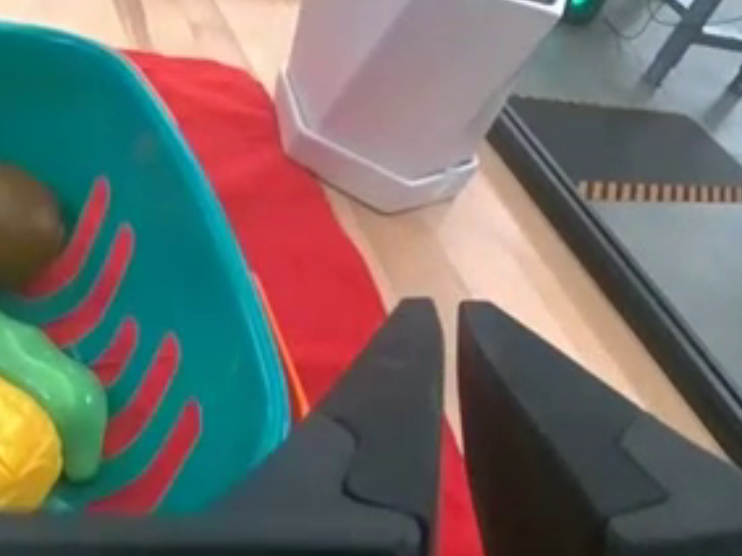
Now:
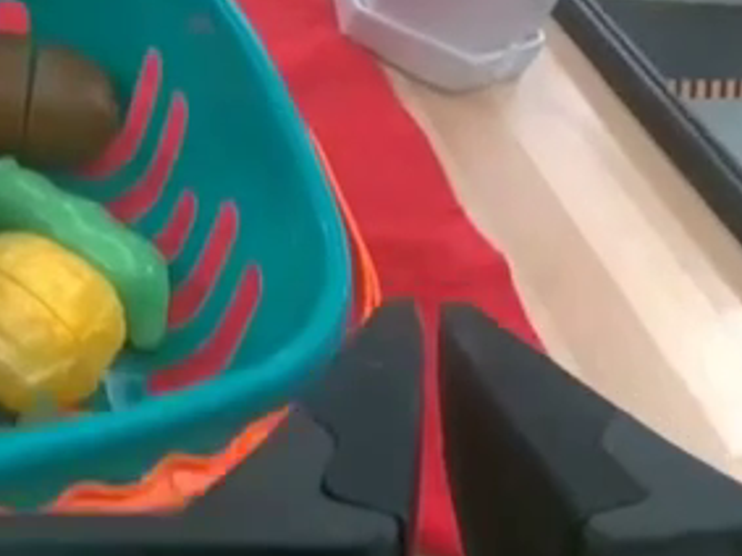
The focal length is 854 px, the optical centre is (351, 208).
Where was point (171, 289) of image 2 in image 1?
[109, 417]
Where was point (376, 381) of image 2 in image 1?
on the gripper
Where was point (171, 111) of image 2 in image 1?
[116, 238]
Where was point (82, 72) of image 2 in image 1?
[29, 192]
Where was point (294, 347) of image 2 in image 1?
hidden
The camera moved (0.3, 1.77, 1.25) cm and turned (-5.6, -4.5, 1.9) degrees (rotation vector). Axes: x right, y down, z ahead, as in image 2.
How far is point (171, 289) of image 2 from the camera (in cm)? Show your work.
Same point in image 1: (109, 417)
Lens distortion: small
Corrected for the turn = (109, 417) rotated by (5.6, 4.5, -1.9) degrees = (189, 334)
Parallax in y = 334 - 289 = 45 px
Pixels from centre = 334 - 208 = 126 px
Depth = (focal length · move down - pixels from centre · move ahead) / parallax = (854 · 1.77 - 126 · 1.25) / 45 = (1511.58 - 157.5) / 45 = 1354.08 / 45 = 30.1 cm
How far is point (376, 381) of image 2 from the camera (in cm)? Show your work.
Same point in image 1: it moves with the camera, so can't triangulate
Depth by eye ≈ 8.1 cm
